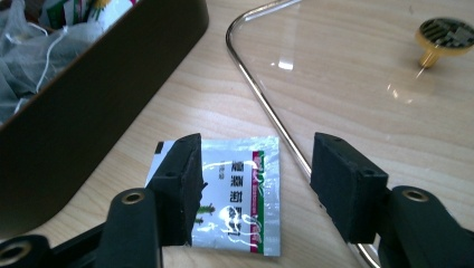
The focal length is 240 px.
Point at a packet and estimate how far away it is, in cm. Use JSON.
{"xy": [237, 218], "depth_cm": 13.4}
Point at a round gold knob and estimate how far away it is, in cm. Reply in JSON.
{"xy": [445, 35], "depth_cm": 15.7}
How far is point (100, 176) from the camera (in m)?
0.162
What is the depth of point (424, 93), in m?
0.170
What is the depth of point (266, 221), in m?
0.132
